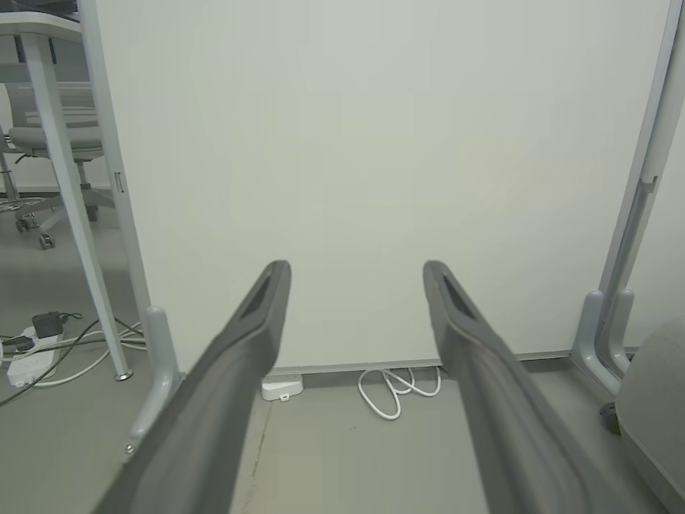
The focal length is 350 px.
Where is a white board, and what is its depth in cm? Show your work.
Location: (363, 138)
Endpoints: (129, 184), (624, 184)
Size in pixels = 624 - 129 = 495 px
Real size ≈ 95.6 cm
Depth = focal length * real size / size in pixels = 350 * 95.6 / 495 = 67.6 cm
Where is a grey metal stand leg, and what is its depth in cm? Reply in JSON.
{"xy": [160, 348], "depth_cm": 72.0}
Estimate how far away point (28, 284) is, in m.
1.326
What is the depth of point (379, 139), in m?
0.627
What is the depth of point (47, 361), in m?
0.861
